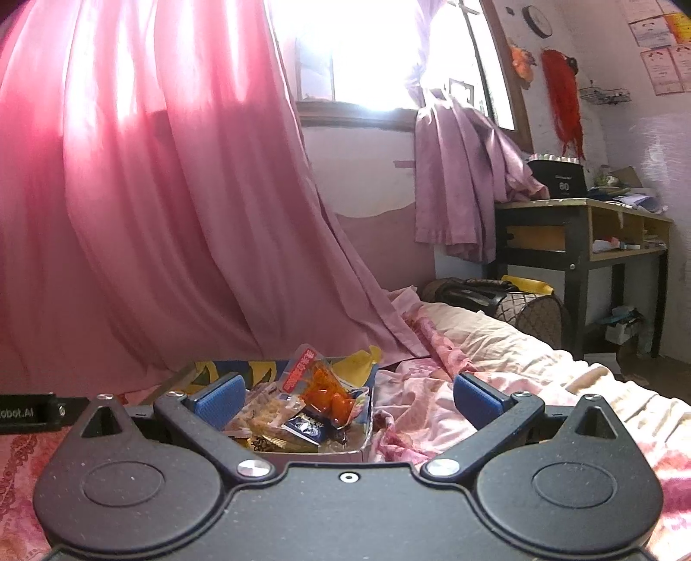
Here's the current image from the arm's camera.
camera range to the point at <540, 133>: 1038 millimeters
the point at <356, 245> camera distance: 833 millimeters
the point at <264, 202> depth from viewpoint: 682 millimeters
